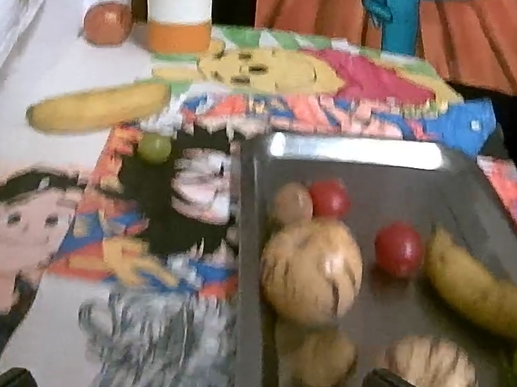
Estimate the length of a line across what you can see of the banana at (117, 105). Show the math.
Physical size ≈ 13.3 cm
Edges: (27, 121), (170, 97)
Size in pixels = √((170 - 27)² + (121 - 97)²) = 145 px
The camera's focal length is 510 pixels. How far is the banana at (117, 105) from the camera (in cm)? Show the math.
Distance from the camera = focal length × physical size / size in pixels = 510 × 13.3 / 145 = 46.8 cm
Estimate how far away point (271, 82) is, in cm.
54.7
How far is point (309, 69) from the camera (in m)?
0.578
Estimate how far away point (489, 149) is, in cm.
42.7
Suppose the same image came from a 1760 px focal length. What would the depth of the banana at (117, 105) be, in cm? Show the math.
Distance from the camera = focal length × physical size / size in pixels = 1760 × 13.3 / 145 = 161.4 cm
